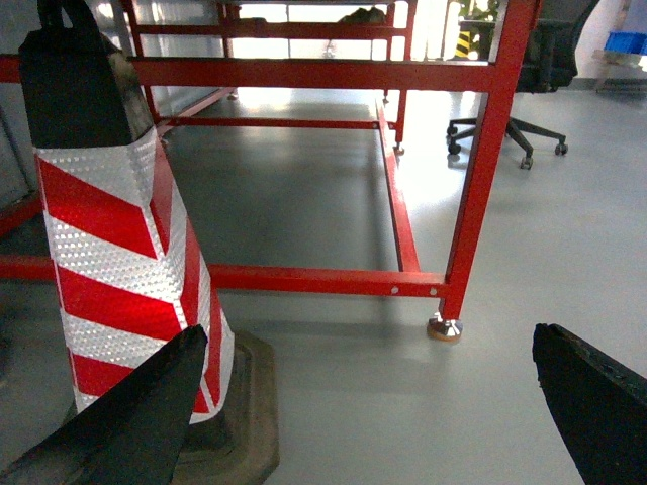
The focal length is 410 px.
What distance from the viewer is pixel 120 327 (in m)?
0.523

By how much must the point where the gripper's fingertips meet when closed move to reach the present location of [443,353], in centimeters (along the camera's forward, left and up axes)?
(77.2, -23.4, -19.9)

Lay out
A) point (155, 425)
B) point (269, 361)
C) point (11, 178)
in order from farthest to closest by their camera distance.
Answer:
point (11, 178) > point (269, 361) > point (155, 425)

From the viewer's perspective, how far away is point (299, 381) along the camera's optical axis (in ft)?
2.635

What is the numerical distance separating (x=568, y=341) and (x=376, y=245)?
45.32 inches

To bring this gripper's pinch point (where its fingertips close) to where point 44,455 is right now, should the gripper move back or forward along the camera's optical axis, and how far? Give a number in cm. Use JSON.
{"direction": "back", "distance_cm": 4.2}

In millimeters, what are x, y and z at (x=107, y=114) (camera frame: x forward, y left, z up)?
(430, 239, 146)

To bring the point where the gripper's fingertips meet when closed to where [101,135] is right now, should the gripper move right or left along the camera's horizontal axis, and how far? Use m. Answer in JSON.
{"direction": "left", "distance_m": 0.257}

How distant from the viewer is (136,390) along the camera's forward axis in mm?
73

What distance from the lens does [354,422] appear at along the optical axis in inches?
28.61

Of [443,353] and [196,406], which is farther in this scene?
[443,353]

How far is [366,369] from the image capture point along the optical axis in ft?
2.731

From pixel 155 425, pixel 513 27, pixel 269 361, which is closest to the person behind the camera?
pixel 155 425

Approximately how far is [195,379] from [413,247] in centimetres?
90.7

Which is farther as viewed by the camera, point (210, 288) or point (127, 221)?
point (210, 288)

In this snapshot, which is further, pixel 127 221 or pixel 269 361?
pixel 269 361

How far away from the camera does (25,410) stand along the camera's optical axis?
732 millimetres

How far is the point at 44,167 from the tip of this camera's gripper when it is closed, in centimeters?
47.7

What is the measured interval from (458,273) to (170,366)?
80.0 centimetres

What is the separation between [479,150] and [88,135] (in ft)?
1.858

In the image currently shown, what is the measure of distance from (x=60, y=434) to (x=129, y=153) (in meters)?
0.446

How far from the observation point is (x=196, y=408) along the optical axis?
1.954ft

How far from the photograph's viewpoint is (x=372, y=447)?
68.7cm

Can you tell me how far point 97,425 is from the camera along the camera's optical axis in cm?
6.5

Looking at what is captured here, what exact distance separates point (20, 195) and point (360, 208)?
44.40 inches

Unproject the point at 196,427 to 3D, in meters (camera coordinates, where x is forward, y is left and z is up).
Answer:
(0.611, 0.204, -0.270)

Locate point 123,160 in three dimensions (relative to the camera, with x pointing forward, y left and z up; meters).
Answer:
(0.447, 0.230, 0.101)
